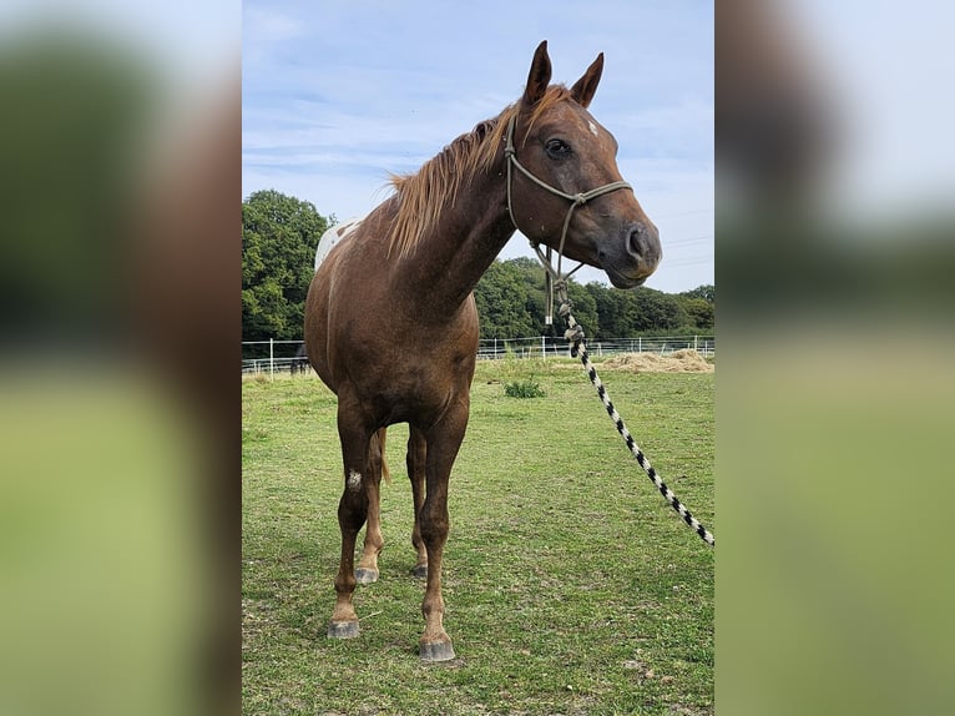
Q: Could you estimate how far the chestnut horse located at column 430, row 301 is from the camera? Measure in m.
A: 3.16
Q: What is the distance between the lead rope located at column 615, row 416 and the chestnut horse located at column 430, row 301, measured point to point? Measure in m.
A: 0.95
